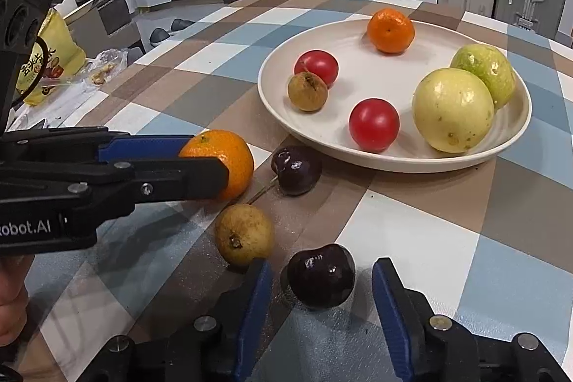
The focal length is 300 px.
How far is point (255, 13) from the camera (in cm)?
47.2
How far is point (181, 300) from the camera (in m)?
0.16
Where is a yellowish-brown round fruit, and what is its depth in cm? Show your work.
Position in the image: (242, 227)
Edge pixels: (217, 247), (270, 220)
Apparent size = sqrt((270 - 217)^2 + (247 - 220)^2) = 59 px
Actual size: about 3.3 cm
Depth = focal length * actual size / apparent size = 300 * 3.3 / 59 = 16.8 cm
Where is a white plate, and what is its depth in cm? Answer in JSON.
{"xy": [368, 72], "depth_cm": 28.3}
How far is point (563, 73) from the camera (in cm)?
29.1
